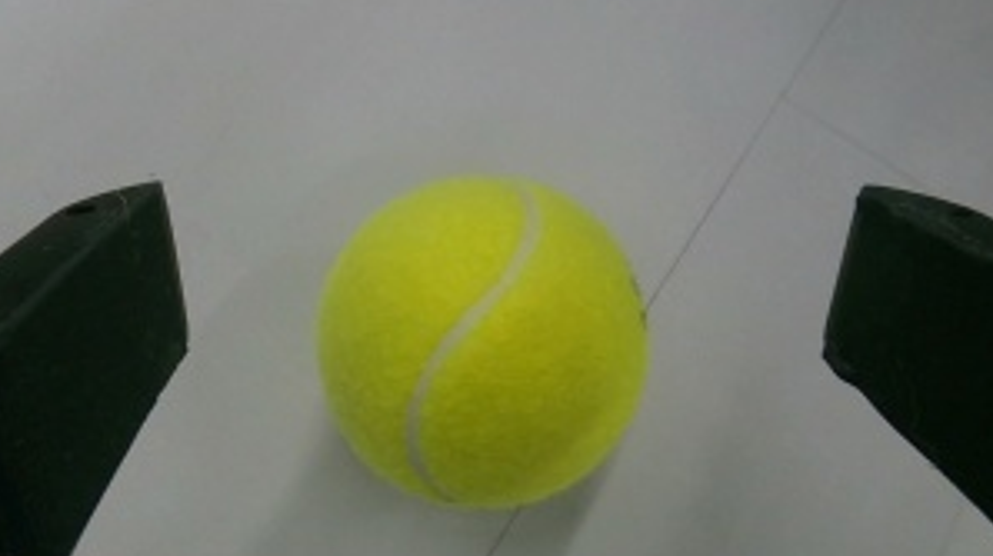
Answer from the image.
For my lab report, what is the width of the ball at (481, 334)?
0.061 meters

How much distance separates the camera from the ball at (481, 334)?
0.118 meters

